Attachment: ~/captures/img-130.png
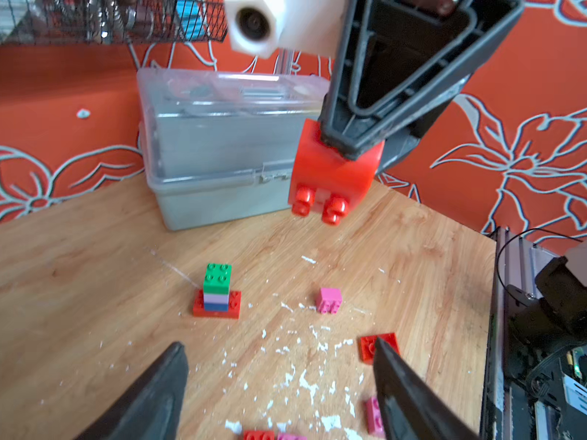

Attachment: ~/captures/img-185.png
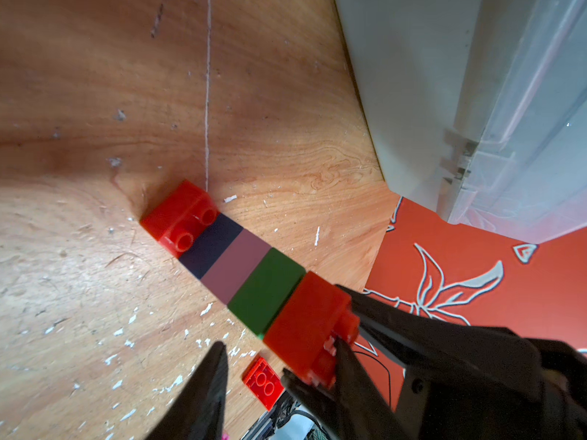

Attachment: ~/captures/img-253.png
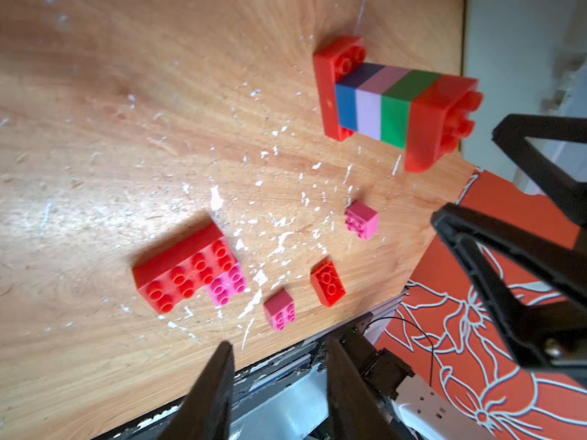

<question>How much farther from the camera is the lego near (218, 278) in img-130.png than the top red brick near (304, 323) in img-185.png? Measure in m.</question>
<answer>0.216 m</answer>
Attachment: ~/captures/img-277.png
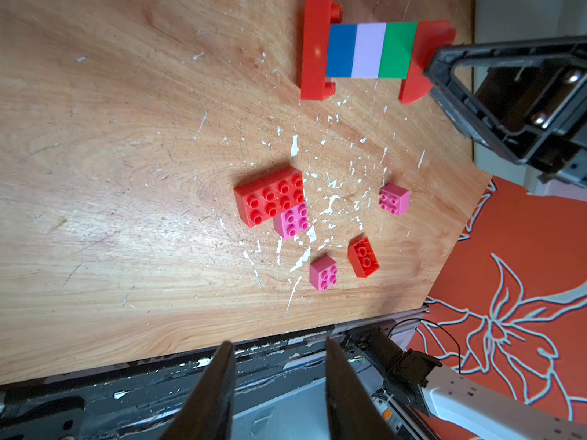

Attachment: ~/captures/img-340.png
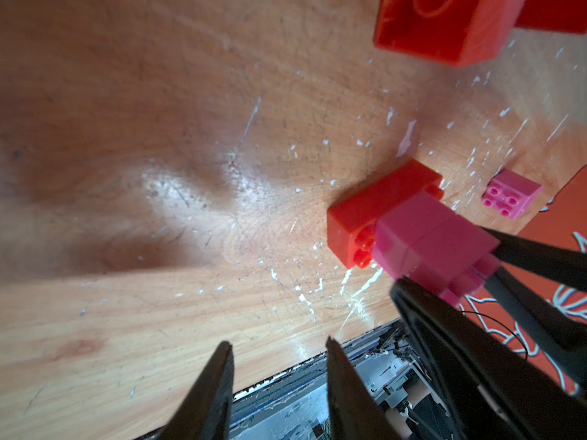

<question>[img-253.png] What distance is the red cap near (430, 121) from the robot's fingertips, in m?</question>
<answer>0.133 m</answer>
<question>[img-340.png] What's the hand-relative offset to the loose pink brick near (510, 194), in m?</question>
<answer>Right 0.215 m / up 0.000 m / forward 0.147 m</answer>
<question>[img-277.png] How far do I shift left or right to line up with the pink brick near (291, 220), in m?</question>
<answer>Right 0.016 m</answer>
